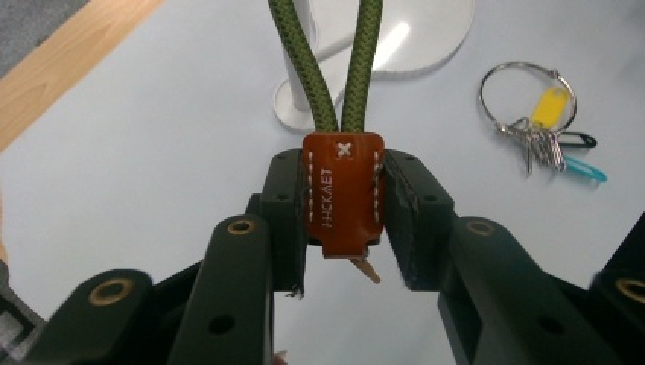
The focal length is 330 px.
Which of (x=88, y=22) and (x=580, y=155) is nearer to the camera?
(x=580, y=155)

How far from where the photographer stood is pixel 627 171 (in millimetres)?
320

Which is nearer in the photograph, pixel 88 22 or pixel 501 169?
pixel 501 169

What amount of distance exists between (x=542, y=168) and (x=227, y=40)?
33.9 cm

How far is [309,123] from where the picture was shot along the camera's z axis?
31.1 cm

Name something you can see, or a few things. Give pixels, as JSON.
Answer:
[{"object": "key ring", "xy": [531, 105]}]

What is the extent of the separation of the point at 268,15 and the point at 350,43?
0.09m

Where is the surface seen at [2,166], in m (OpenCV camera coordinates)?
(-0.309, -0.016, 0.316)

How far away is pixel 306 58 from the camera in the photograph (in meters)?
0.10

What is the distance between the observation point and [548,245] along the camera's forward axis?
30.8cm

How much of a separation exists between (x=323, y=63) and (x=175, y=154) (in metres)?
0.17

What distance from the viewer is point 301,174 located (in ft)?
0.32

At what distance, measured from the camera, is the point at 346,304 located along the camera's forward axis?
0.30m

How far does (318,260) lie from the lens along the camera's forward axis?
30.4cm

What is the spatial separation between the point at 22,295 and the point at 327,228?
348 millimetres

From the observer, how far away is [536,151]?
1.016ft

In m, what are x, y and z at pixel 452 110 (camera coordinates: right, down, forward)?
(0.129, -0.072, 0.328)

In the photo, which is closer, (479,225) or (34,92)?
(479,225)
